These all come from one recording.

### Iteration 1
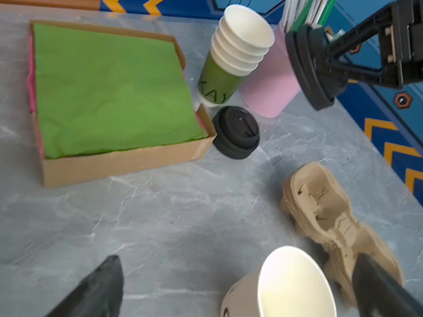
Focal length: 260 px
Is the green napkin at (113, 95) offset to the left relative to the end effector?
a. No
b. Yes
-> b.

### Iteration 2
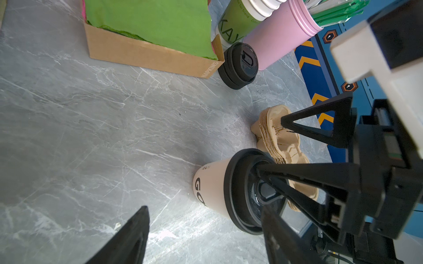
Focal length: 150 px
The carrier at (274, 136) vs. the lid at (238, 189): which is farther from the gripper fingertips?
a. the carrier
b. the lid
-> a.
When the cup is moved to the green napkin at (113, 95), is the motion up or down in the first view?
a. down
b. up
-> b.
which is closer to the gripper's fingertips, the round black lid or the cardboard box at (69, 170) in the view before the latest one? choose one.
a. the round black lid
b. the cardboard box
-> b.

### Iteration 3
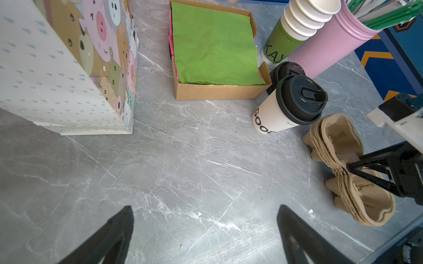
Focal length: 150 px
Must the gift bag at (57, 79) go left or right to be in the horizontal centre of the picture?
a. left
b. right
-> b.
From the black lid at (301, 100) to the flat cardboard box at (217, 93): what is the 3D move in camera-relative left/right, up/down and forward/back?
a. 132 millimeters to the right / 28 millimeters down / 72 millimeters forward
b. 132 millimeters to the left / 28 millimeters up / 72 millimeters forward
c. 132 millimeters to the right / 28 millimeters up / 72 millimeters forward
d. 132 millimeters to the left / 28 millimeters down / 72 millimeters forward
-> b.
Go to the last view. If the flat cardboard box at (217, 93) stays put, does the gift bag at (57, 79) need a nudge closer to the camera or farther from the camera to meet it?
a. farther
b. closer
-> a.
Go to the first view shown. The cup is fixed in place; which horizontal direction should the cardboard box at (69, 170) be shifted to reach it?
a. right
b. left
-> a.
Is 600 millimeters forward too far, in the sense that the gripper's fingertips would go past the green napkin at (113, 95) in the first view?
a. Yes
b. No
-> a.
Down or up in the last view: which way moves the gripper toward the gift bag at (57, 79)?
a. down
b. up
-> b.
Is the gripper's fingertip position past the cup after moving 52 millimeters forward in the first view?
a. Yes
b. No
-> b.
